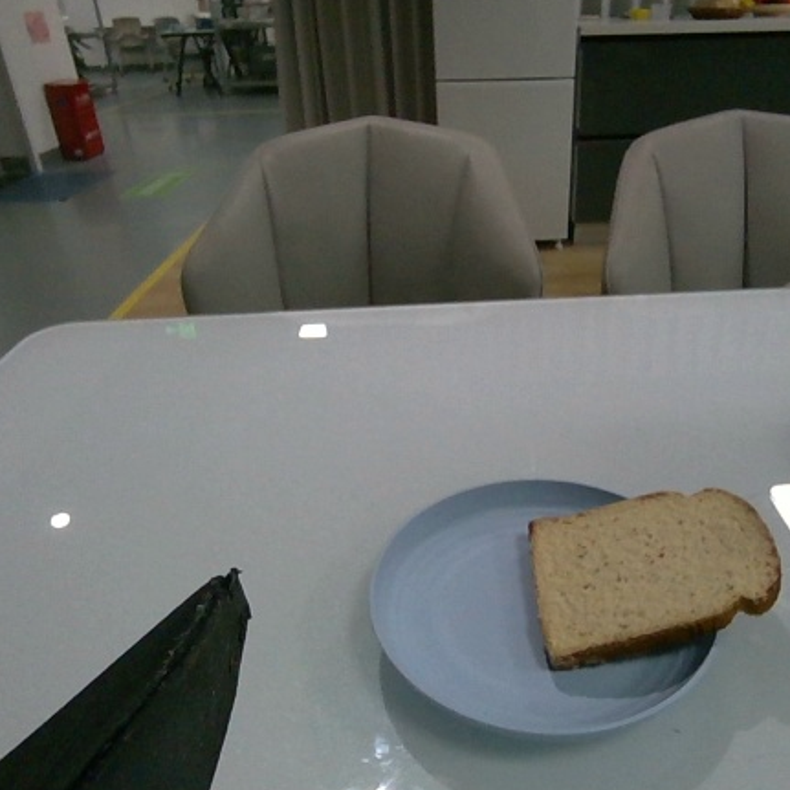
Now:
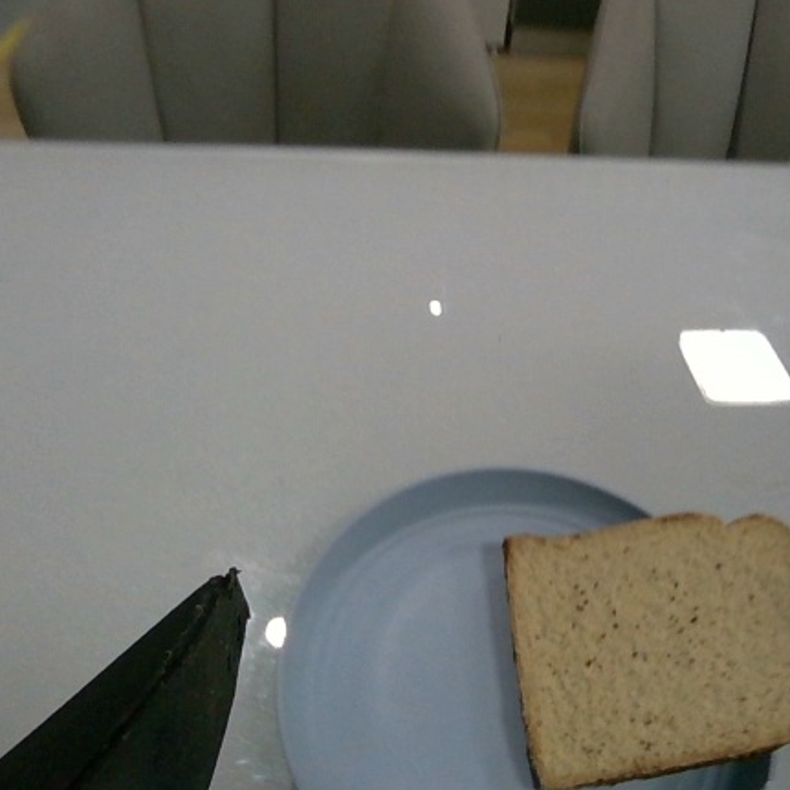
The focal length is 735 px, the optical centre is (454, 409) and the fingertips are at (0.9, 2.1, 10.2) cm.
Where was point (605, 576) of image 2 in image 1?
[600, 536]
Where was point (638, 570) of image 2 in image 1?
[623, 530]
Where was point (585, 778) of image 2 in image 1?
[580, 648]
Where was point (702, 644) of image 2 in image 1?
[667, 568]
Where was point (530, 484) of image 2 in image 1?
[553, 492]
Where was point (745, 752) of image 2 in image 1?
[691, 622]
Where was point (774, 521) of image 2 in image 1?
[721, 491]
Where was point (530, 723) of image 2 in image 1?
[543, 622]
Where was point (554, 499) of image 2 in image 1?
[573, 501]
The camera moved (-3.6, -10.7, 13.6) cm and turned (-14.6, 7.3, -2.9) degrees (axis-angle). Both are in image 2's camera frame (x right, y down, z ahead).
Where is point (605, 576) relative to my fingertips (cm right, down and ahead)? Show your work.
In image 1: (600, 536)
Lens distortion: small
With the camera's turn undone = (600, 536) rotated by (14.6, -7.3, 2.9) degrees = (501, 351)
Disparity in y = 351 - 576 = -225 px
Pixels from centre = 351 - 409 = -58 px
Depth = (focal length * move down - pixels from centre * move ahead) / disparity = (735 * (-10.7) - (-58) * 13.6) / (-225) = (-7864.5 - (-788.8)) / (-225) = -7075.7 / (-225) = 31.4 cm
Right of the camera = (x - centre x) * depth / focal length = (605 - 454) * 31.4 / 735 = 6.5 cm
Down from the camera = (y - centre y) * depth / focal length = (576 - 409) * 31.4 / 735 = 7.1 cm
Offset = (right, down, depth) - fingertips = (6.5, 7.1, 31.4) - (0.9, 2.1, 10.2) = (5.6, 5.0, 21.2) cm
If I closed now, would that point be between the fingertips? no
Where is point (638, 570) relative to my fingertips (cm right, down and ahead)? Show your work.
In image 1: (623, 530)
Lens distortion: small
With the camera's turn undone = (623, 530) rotated by (14.6, -7.3, 2.9) degrees = (524, 347)
Disparity in y = 347 - 570 = -223 px
Pixels from centre = 347 - 409 = -62 px
Depth = (focal length * move down - pixels from centre * move ahead) / disparity = (735 * (-10.7) - (-62) * 13.6) / (-223) = (-7864.5 - (-843.2)) / (-223) = -7021.3 / (-223) = 31.5 cm
Right of the camera = (x - centre x) * depth / focal length = (638 - 454) * 31.5 / 735 = 7.9 cm
Down from the camera = (y - centre y) * depth / focal length = (570 - 409) * 31.5 / 735 = 6.9 cm
Offset = (right, down, depth) - fingertips = (7.9, 6.9, 31.5) - (0.9, 2.1, 10.2) = (7.0, 4.8, 21.3) cm
If I closed now, would that point be between the fingertips? no
